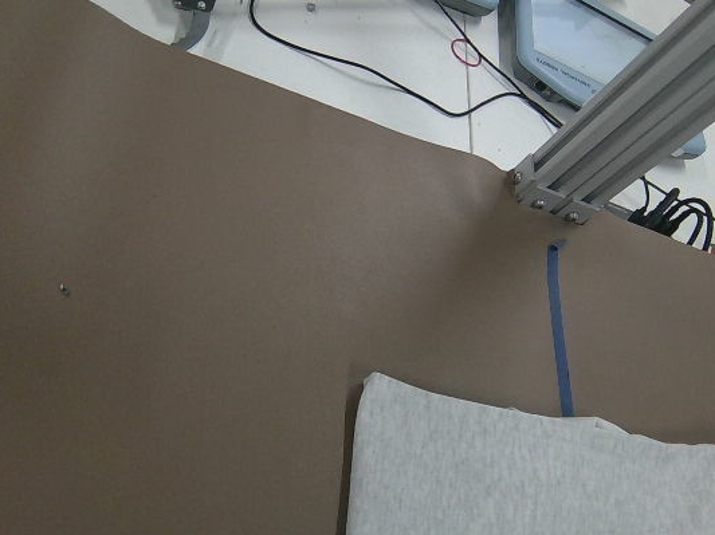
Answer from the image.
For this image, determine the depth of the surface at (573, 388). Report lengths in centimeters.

It's about 41.2 centimeters away.

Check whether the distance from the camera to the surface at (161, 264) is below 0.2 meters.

Nope.

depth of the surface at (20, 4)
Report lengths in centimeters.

Looks like 36.5 centimeters.

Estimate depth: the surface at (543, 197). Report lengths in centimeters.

Looks like 46.3 centimeters.

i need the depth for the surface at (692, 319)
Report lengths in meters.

Maybe 0.504 meters.

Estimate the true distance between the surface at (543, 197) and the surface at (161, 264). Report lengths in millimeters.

About 281 millimeters apart.

